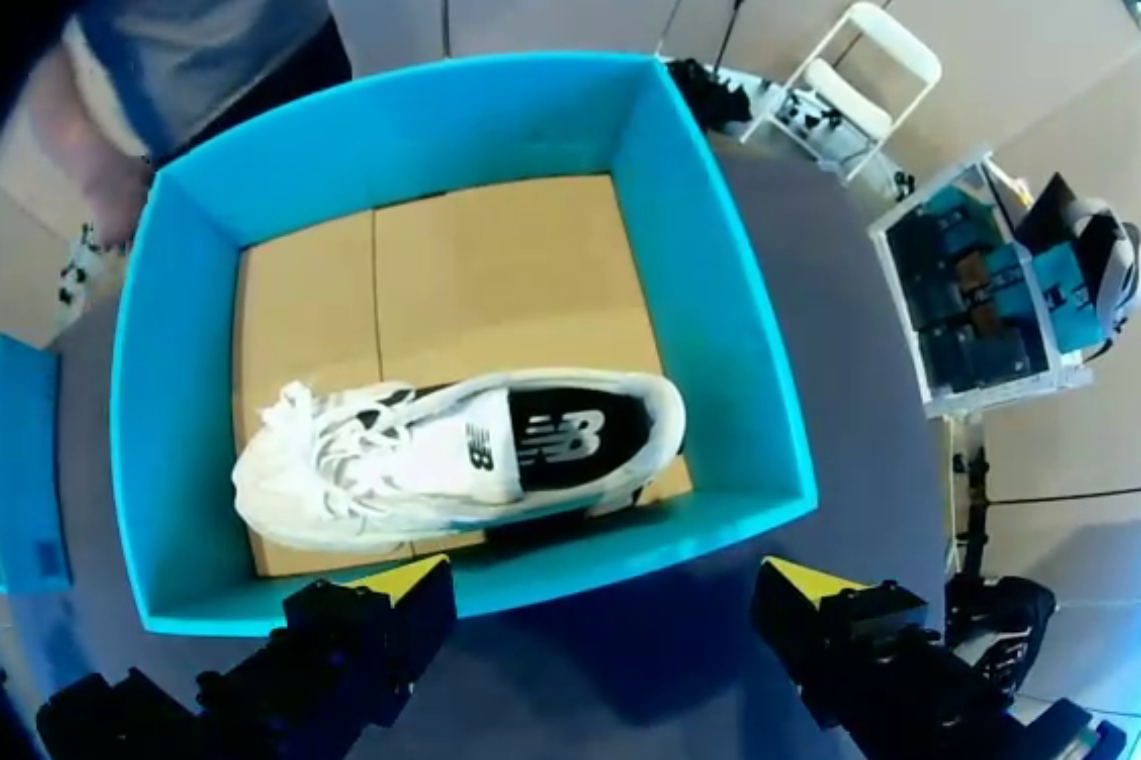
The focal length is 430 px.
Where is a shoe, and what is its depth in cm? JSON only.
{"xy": [383, 467], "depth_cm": 19.0}
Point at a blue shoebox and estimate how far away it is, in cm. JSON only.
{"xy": [427, 130], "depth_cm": 23.3}
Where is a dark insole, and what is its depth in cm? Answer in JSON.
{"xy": [575, 433], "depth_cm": 23.8}
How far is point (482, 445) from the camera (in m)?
0.19
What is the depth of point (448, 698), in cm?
25.2
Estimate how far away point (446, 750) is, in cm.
24.1
